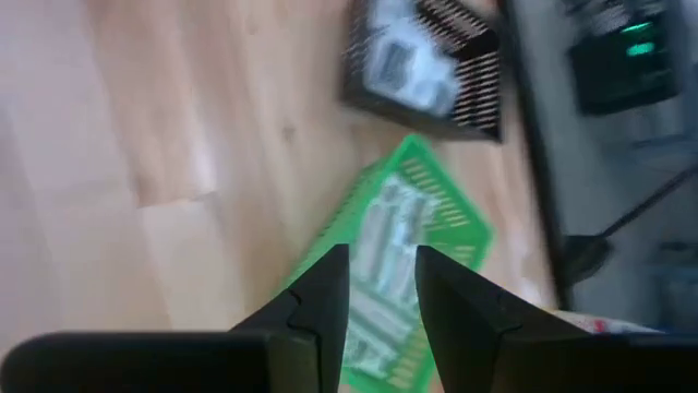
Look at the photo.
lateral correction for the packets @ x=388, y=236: Right
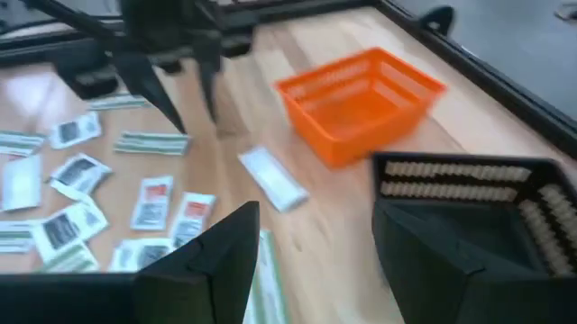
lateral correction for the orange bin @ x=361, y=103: Right
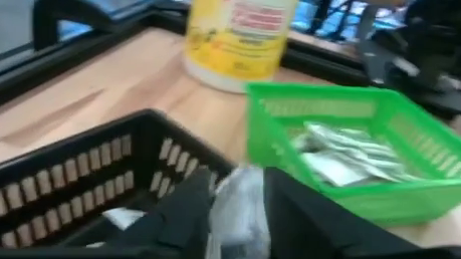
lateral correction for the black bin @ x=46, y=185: Left
